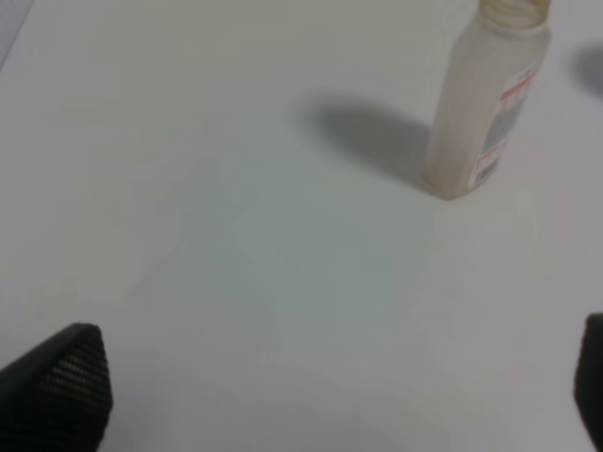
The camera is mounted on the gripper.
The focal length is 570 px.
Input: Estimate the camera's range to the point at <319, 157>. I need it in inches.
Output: The camera is 17.4 inches from the point at <319, 157>.
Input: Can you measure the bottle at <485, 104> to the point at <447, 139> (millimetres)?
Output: That's roughly 44 millimetres.
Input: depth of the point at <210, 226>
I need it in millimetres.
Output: I'd say 397 millimetres.
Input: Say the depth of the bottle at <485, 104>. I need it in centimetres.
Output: The depth is 34.3 centimetres.
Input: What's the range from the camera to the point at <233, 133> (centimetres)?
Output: Close to 45.7 centimetres.
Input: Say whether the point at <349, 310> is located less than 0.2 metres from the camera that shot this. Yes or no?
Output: no
